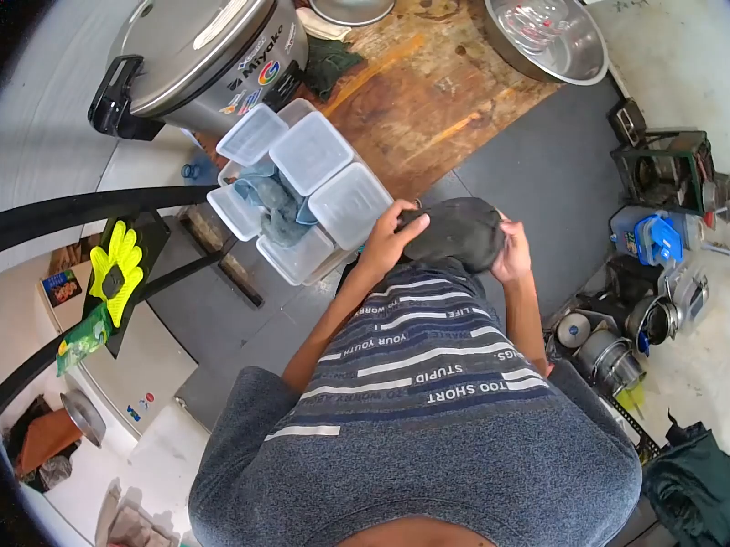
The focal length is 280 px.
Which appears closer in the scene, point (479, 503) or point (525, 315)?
point (479, 503)

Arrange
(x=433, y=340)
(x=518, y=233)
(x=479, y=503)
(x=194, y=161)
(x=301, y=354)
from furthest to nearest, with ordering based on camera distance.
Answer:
1. (x=194, y=161)
2. (x=301, y=354)
3. (x=518, y=233)
4. (x=433, y=340)
5. (x=479, y=503)

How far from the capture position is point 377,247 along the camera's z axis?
0.407 meters

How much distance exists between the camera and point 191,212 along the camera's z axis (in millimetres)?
1405

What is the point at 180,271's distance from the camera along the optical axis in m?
1.180

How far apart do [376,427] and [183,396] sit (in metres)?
2.287

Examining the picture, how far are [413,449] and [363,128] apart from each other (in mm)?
647

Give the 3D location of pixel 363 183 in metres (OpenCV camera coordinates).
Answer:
(-0.006, -0.183, 0.556)

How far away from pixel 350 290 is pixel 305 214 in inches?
11.78

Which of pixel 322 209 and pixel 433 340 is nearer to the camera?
pixel 433 340

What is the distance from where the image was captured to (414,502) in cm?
13.8

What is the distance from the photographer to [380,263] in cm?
40.4

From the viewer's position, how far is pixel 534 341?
39.9 cm

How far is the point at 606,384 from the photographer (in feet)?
3.082

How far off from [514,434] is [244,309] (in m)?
1.599

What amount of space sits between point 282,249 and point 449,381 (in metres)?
0.476

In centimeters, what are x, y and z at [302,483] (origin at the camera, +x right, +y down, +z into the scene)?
(-5.3, 16.3, 17.0)

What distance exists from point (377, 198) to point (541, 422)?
0.492 m

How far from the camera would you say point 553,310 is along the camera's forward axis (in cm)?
152.0

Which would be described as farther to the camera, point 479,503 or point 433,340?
point 433,340

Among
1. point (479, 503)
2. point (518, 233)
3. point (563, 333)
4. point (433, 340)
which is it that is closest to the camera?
point (479, 503)

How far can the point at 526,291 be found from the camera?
1.309 feet

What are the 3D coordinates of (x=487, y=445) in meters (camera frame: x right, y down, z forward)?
(0.089, 0.131, 0.168)
